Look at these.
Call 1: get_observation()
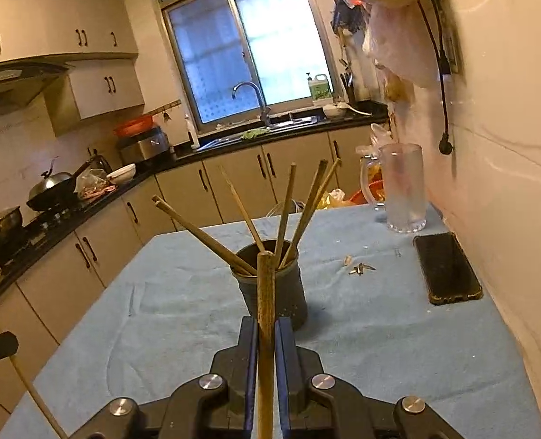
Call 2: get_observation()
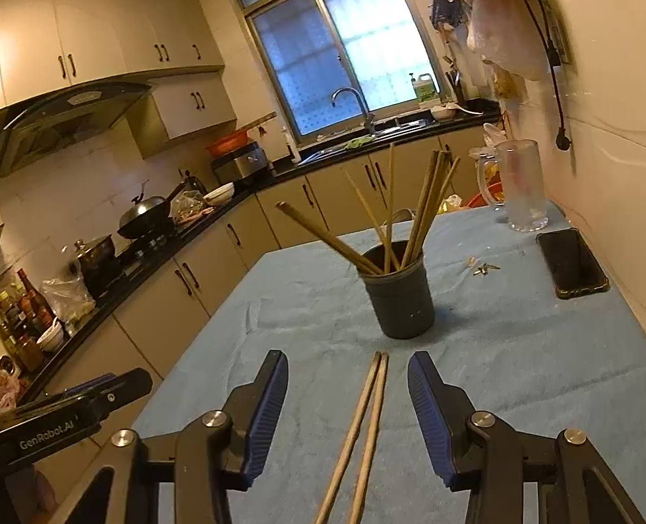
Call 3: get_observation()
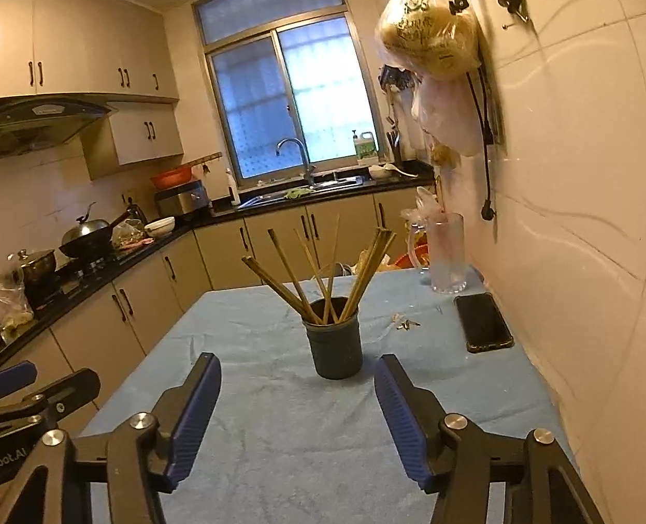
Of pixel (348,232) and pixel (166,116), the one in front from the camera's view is pixel (348,232).
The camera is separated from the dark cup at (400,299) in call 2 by 35.1 centimeters.
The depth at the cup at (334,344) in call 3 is 42.0 centimeters.
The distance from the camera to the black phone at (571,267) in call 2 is 33.6 centimeters.
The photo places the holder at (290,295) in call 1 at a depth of 32.6 centimeters.
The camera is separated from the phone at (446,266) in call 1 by 36.3 centimeters.
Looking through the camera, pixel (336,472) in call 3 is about 28.9 centimeters away.
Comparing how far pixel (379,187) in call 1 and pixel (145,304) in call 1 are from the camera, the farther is pixel (379,187) in call 1.
